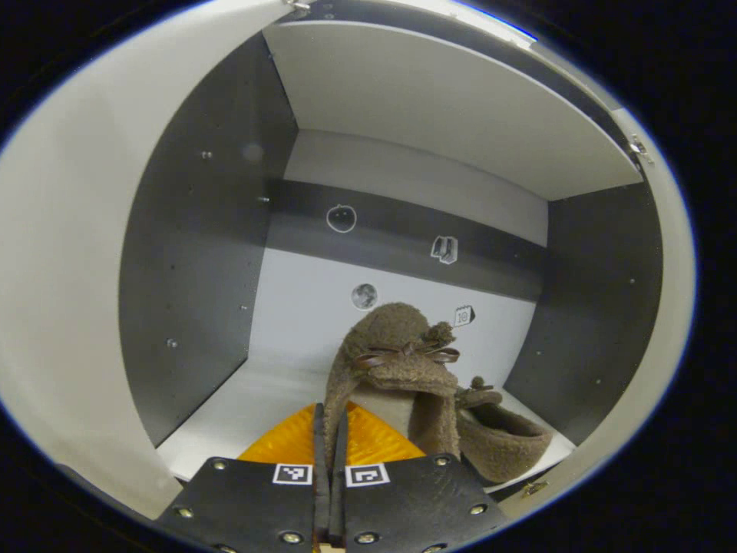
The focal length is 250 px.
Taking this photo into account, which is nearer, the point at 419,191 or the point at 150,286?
the point at 150,286

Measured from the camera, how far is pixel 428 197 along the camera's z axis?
0.382 metres

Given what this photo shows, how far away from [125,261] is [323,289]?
291 mm

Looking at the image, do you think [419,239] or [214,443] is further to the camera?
[419,239]

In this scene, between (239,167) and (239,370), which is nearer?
(239,167)

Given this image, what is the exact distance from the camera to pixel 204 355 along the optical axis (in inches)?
7.89

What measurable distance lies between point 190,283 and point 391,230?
291mm

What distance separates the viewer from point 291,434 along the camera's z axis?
87 millimetres

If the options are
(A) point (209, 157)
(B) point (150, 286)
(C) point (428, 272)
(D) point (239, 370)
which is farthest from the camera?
(C) point (428, 272)

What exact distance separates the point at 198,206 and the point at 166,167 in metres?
0.055

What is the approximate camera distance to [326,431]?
3.64 inches

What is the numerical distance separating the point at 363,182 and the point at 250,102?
22.6cm

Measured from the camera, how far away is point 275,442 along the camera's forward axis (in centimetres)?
7.7

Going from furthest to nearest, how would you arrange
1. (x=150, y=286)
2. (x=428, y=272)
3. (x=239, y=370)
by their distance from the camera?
(x=428, y=272)
(x=239, y=370)
(x=150, y=286)

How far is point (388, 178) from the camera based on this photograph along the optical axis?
0.366m

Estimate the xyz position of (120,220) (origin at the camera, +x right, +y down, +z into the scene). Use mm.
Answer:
(-126, -35, 75)

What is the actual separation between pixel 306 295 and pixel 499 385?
443mm

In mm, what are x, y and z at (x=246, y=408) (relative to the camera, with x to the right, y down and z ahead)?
(-139, 183, 227)

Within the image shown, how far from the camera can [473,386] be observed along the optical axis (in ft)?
0.854

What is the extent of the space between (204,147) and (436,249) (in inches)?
13.89

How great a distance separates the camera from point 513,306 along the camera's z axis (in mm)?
414

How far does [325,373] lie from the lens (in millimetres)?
376

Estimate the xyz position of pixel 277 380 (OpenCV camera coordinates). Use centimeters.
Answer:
(-13.0, 17.8, 31.8)
